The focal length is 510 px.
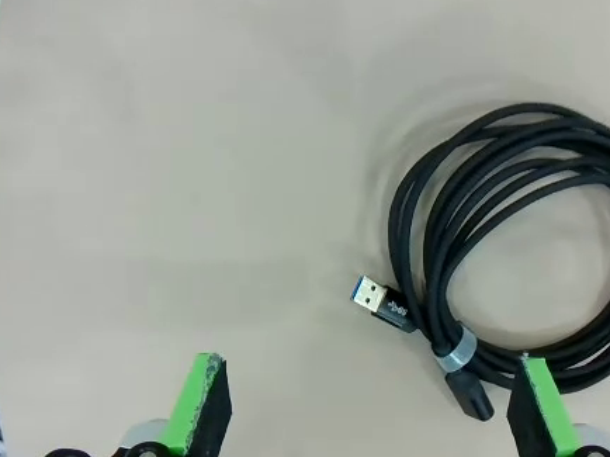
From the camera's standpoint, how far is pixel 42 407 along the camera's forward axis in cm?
27.2

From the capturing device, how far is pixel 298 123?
20.9 cm

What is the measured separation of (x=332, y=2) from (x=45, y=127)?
144mm

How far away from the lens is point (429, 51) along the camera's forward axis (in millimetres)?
195

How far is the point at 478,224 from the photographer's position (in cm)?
20.9

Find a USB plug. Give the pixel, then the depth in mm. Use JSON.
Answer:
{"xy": [375, 297], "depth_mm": 215}

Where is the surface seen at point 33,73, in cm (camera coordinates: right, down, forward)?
(-13.1, -7.2, 21.2)

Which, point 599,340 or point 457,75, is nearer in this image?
point 457,75

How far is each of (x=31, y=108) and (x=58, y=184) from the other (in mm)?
39

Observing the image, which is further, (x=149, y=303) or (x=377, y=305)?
(x=149, y=303)

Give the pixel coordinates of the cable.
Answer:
(533,250)

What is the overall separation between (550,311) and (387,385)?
3.50 inches

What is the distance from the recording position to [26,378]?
26.7 cm

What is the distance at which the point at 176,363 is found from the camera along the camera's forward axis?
0.251 meters

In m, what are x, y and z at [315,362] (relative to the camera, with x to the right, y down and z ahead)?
(0.005, 0.065, 0.243)

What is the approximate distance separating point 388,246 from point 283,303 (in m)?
0.055

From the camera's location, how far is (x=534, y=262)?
21.8 centimetres

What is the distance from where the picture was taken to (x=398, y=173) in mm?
212

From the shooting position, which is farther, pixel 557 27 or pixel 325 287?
pixel 325 287

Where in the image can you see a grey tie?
(454, 352)
